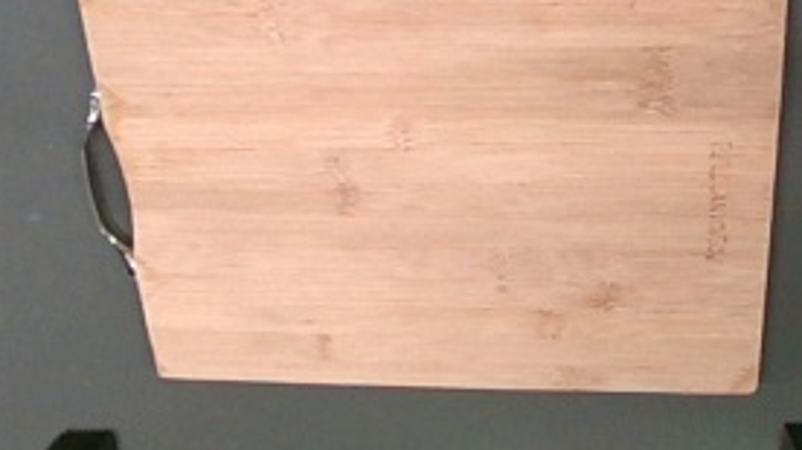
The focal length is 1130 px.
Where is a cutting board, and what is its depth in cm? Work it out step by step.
Position in the image: (437, 175)
Edges: (123, 178), (774, 178)
Apparent span = 774 - 123 = 651 px
Real span ≈ 32.7 cm
Depth = focal length × real span / apparent span = 1130 × 32.7 / 651 = 56.8 cm
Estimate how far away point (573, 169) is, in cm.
55.1
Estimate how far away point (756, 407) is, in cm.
61.8
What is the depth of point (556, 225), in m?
0.565
